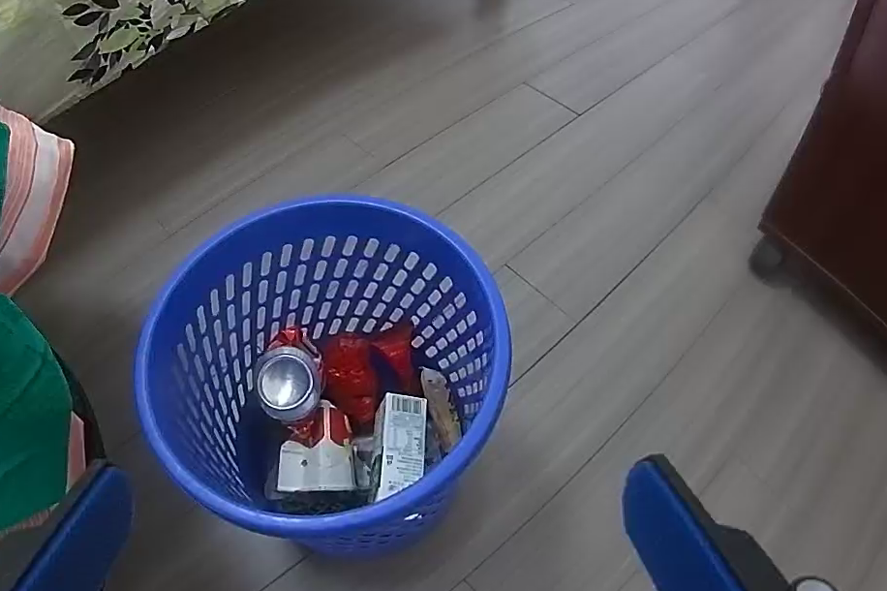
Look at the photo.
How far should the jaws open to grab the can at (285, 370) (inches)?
Approximately 2.4 inches.
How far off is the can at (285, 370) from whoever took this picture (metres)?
Approximately 0.519 metres.
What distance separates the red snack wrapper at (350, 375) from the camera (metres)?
Approximately 0.555 metres.
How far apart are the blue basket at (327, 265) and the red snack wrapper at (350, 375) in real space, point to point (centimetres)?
Approximately 11.3 centimetres.
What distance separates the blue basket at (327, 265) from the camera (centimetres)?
Approximately 50.4 centimetres.
